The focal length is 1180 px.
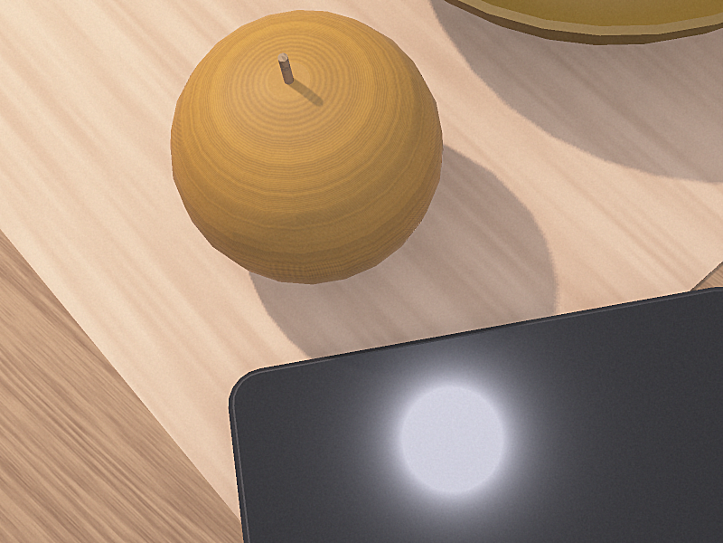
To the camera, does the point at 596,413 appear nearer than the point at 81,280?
Yes

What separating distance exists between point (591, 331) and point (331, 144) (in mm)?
92

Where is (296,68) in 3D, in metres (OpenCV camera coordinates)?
(-0.016, -0.051, 0.297)

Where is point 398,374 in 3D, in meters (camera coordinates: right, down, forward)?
(0.010, 0.028, 0.326)

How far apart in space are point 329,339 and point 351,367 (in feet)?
0.052

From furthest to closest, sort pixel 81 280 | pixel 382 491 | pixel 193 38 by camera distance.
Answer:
pixel 193 38 → pixel 81 280 → pixel 382 491

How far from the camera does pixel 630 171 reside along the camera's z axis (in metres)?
0.354

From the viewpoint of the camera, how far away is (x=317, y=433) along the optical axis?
1.055 ft

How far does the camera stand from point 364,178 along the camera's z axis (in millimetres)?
295

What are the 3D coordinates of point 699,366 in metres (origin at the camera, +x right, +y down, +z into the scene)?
(0.091, 0.026, 0.319)

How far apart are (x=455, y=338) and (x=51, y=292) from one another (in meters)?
0.123

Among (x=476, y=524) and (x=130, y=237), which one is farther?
(x=130, y=237)

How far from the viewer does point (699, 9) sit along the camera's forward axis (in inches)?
13.98

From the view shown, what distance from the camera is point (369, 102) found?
0.296m

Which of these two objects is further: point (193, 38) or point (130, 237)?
point (193, 38)

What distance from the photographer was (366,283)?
1.138 feet

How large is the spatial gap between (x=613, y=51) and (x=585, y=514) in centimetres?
14.9

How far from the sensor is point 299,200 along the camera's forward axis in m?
0.294

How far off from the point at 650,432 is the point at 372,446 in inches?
2.91

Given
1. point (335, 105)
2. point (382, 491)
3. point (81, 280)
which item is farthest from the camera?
point (81, 280)

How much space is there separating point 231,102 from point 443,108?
92 millimetres

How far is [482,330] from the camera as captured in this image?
12.98 inches

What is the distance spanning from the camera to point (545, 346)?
32.5 cm
